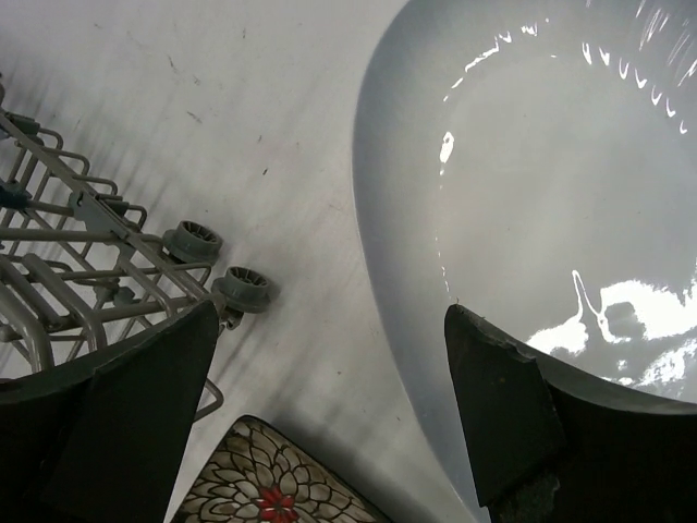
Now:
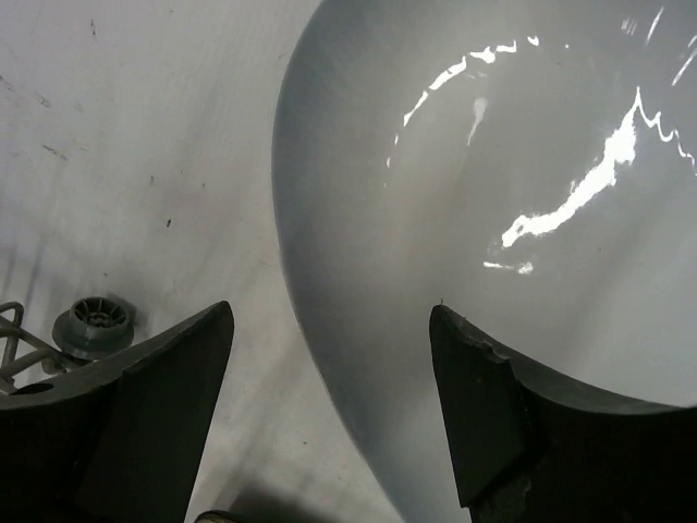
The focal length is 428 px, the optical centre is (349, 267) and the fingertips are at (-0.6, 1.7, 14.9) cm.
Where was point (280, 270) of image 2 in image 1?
[345, 213]
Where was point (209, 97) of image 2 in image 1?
[315, 80]
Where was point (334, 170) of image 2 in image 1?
[396, 132]
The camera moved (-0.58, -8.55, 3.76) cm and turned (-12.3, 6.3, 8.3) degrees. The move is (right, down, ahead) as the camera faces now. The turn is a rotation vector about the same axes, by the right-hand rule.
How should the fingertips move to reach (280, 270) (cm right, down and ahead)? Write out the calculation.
Same point in image 1: (345, 213)
Lens distortion: small
Corrected for the turn = (345, 213) rotated by (12.3, -6.3, -8.3) degrees = (281, 120)
Parallax in y = 120 - 270 = -150 px
Pixels from centre = 120 - 267 = -147 px
Depth = (focal length * move down - pixels from centre * move ahead) / parallax = (428 * (-8.55) - (-147) * 3.76) / (-150) = (-3659.4 - (-552.72)) / (-150) = -3106.68 / (-150) = 20.7 cm
Right of the camera = (x - centre x) * depth / focal length = (280 - 349) * 20.7 / 428 = -3.3 cm
Down from the camera = (y - centre y) * depth / focal length = (270 - 267) * 20.7 / 428 = 0.1 cm
Offset = (right, down, depth) - fingertips = (-3.3, 0.1, 20.7) - (-0.6, 1.7, 14.9) = (-2.7, -1.6, 5.8) cm
Would closing now pinch that exact spot? no
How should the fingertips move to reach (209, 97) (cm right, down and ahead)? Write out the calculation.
Same point in image 1: (315, 80)
Lens distortion: small
Corrected for the turn = (315, 80) rotated by (12.3, -6.3, -8.3) degrees = (221, -36)
Parallax in y = -36 - 97 = -133 px
Pixels from centre = -36 - 267 = -303 px
Depth = (focal length * move down - pixels from centre * move ahead) / parallax = (428 * (-8.55) - (-303) * 3.76) / (-133) = (-3659.4 - (-1139.28)) / (-133) = -2520.12 / (-133) = 18.9 cm
Right of the camera = (x - centre x) * depth / focal length = (209 - 349) * 18.9 / 428 = -6.2 cm
Down from the camera = (y - centre y) * depth / focal length = (97 - 267) * 18.9 / 428 = -7.5 cm
Offset = (right, down, depth) - fingertips = (-6.2, -7.5, 18.9) - (-0.6, 1.7, 14.9) = (-5.6, -9.2, 4.0) cm
Would closing now pinch that exact spot? no
